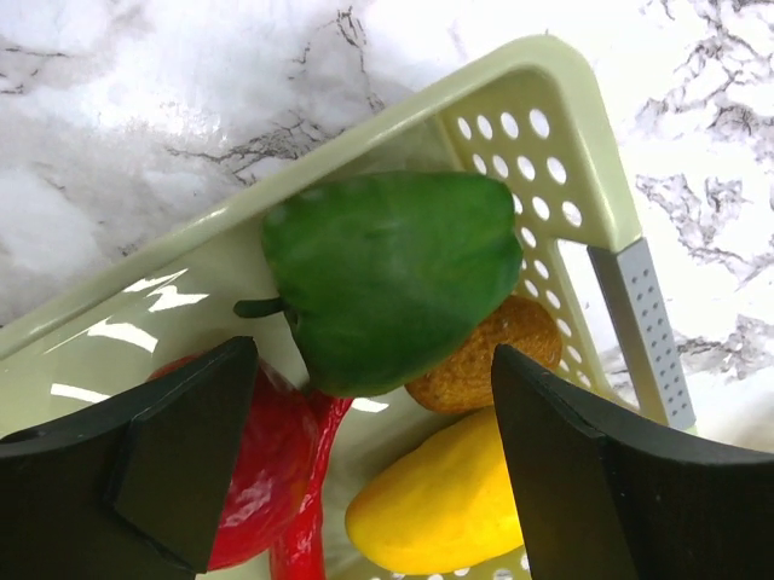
Please, the length of the green pepper? Reply in plain English.
96 mm end to end.
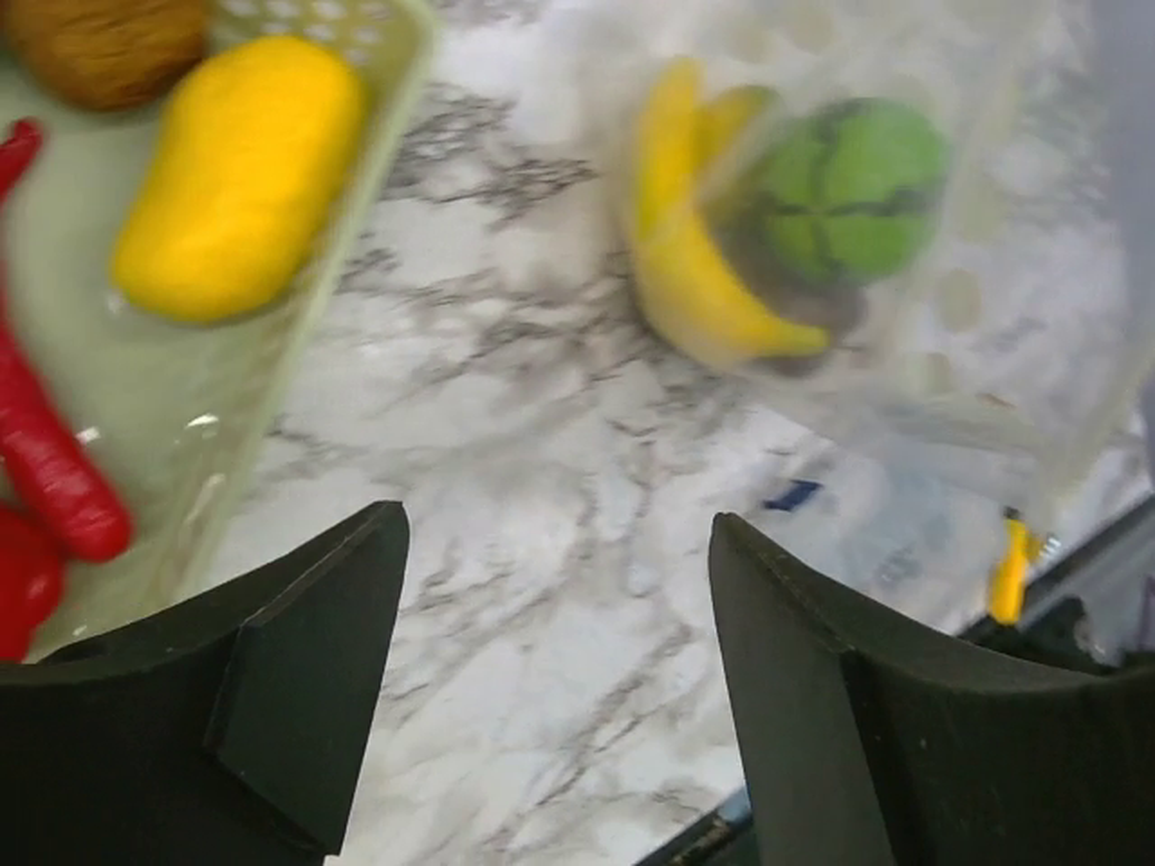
Please, the length of the yellow fruit located at (262, 125)? Reply in plain English.
111 mm end to end.
